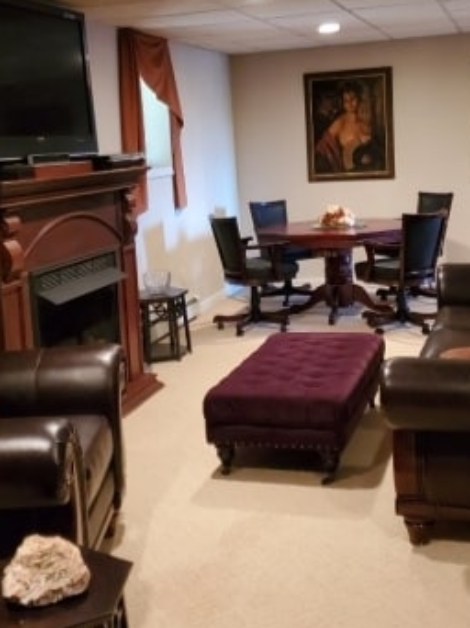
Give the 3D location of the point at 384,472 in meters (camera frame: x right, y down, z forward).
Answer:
(0.66, 0.69, 3.54)

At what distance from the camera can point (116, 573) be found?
1889mm

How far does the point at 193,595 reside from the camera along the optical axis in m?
2.70

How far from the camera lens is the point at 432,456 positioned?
111 inches

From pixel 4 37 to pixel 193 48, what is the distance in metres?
3.21

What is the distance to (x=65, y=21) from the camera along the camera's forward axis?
4408mm

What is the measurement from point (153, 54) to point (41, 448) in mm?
4256

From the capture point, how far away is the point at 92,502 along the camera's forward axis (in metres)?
2.80

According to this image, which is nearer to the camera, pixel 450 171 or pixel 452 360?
pixel 452 360

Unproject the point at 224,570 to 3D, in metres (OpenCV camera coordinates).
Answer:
(-0.03, 0.89, 2.85)

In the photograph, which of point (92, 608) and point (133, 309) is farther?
point (133, 309)

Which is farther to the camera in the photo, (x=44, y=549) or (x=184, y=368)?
(x=184, y=368)

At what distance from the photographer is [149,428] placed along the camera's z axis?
4290 mm

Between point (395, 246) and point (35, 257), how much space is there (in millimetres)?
3366

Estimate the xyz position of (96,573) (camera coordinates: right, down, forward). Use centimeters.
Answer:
(-32, 59, 189)

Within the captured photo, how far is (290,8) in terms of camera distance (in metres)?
5.09

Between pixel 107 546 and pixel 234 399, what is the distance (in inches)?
32.1

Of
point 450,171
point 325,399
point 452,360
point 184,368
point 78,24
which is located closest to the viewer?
point 452,360

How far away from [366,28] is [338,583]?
489 centimetres

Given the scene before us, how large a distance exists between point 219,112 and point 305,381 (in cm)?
447

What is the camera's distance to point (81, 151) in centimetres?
463

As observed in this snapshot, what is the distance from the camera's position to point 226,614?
8.50ft

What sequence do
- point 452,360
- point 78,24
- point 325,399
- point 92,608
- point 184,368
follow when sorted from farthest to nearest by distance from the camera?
1. point 184,368
2. point 78,24
3. point 325,399
4. point 452,360
5. point 92,608
